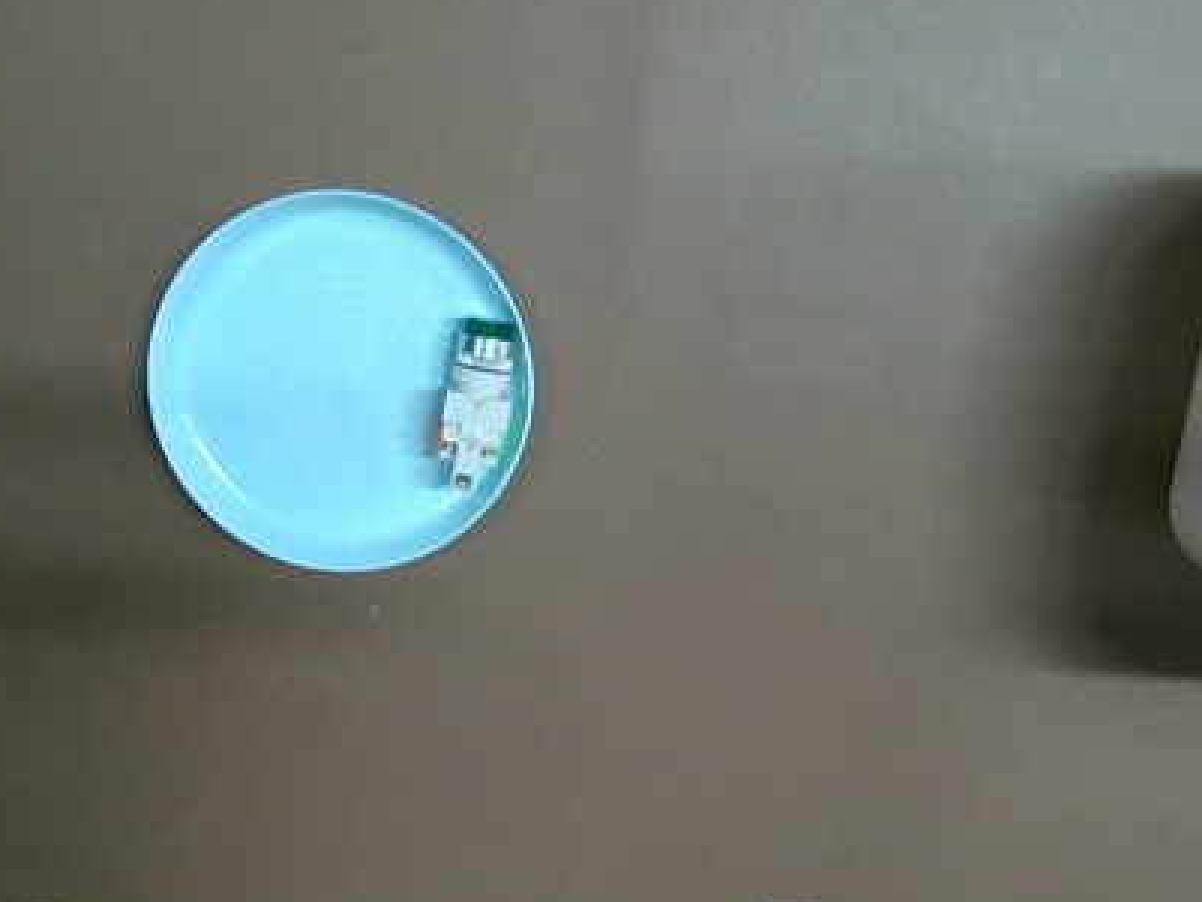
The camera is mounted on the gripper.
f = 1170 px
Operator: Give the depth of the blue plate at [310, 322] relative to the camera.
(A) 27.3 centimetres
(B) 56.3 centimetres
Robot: B
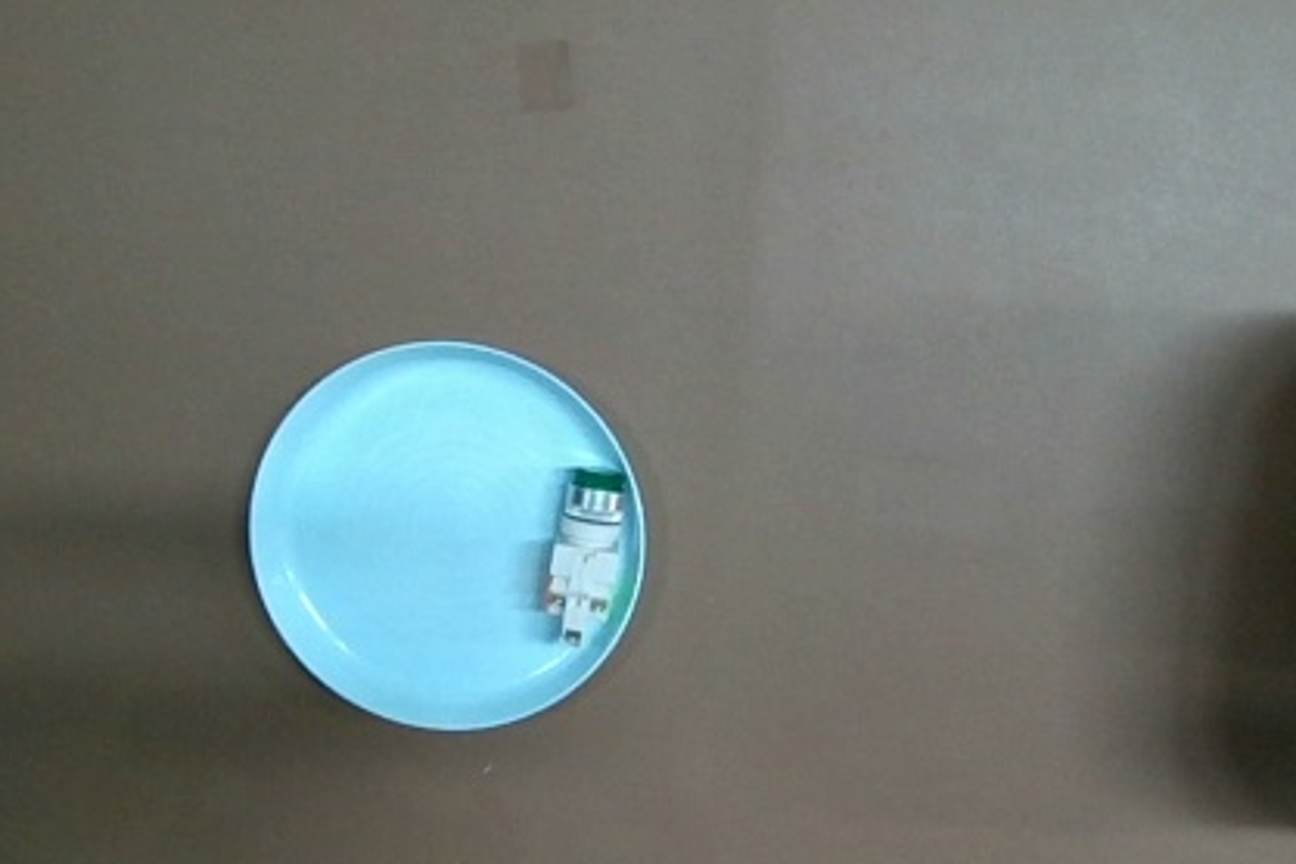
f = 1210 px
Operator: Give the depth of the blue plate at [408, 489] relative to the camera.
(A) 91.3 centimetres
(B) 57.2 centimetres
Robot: B
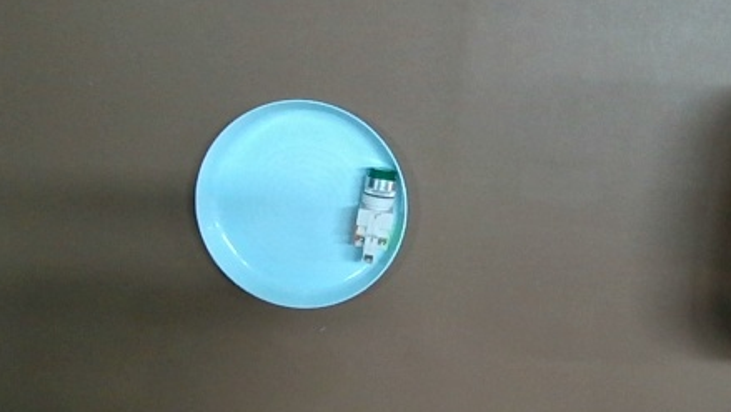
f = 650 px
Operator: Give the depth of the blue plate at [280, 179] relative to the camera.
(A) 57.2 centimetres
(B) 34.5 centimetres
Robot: A
